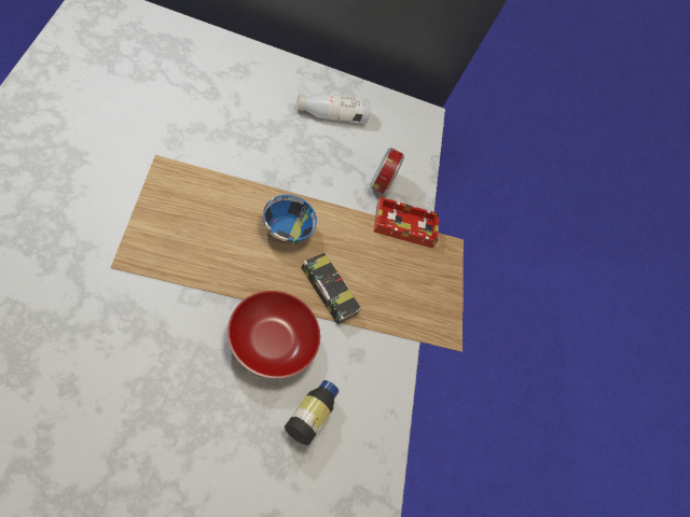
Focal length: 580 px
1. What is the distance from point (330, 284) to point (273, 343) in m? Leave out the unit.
0.137
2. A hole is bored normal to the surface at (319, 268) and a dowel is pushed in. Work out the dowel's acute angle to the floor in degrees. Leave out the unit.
90
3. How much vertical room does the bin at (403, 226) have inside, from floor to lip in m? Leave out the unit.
0.018
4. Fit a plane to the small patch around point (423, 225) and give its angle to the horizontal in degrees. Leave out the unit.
0
